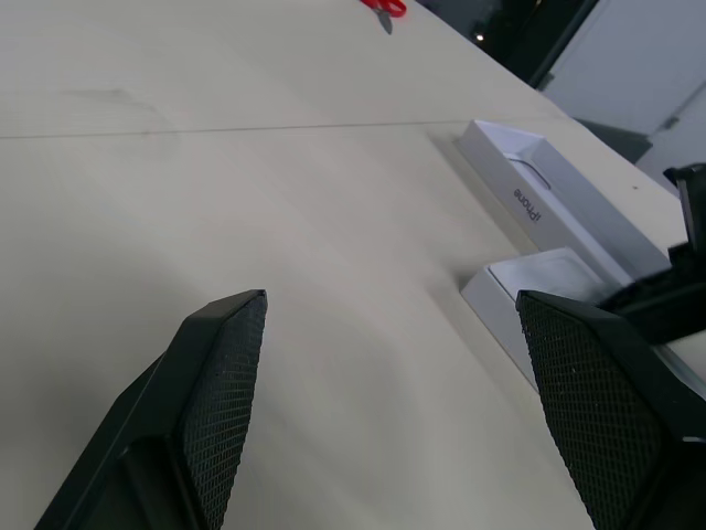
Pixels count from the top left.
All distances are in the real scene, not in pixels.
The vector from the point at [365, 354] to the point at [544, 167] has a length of 288 millimeters.
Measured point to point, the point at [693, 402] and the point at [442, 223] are 218 millimeters apart.
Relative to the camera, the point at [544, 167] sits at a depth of 378 millimeters.
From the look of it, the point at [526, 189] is 296 millimeters from the camera.
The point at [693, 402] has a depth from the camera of 58 millimeters.
